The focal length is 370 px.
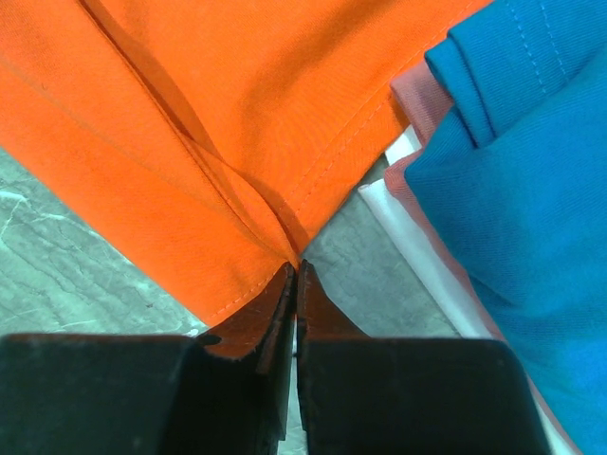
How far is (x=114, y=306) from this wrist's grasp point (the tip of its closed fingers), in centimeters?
8.0

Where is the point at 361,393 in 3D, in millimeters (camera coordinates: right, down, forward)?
(4, 14, 31)

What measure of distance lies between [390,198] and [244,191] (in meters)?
0.052

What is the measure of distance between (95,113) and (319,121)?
76mm

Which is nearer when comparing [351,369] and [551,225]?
[351,369]

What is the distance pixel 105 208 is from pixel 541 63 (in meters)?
0.144

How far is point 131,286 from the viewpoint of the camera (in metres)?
0.154

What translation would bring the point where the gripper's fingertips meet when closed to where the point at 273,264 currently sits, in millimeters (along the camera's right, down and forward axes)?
(-10, -3, 1)

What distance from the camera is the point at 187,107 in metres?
0.129

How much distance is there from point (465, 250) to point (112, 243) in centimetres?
12.5

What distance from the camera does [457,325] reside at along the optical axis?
0.498ft

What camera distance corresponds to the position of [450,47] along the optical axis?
0.305ft

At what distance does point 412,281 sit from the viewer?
0.163m

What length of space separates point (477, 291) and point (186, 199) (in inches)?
4.08

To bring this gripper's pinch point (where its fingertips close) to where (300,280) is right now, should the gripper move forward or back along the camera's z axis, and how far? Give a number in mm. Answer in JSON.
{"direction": "back", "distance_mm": 26}

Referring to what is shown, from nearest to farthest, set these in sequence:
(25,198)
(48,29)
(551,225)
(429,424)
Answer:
(429,424)
(551,225)
(48,29)
(25,198)

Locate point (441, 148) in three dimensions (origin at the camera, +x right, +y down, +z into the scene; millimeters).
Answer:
(32, -19, 91)

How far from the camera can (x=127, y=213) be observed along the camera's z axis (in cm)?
13.9

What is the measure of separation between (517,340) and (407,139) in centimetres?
7.3

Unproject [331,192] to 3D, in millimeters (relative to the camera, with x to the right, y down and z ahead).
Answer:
(8, -12, 140)

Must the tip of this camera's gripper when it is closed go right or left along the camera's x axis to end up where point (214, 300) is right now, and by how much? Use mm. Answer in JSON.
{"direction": "left", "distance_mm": 34}

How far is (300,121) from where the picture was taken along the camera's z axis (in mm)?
134

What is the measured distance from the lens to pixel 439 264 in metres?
0.139

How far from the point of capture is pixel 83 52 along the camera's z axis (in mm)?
118

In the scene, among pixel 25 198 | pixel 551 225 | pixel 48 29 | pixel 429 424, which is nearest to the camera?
pixel 429 424

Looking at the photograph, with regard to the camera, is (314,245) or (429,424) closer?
(429,424)

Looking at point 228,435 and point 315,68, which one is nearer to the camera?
point 228,435
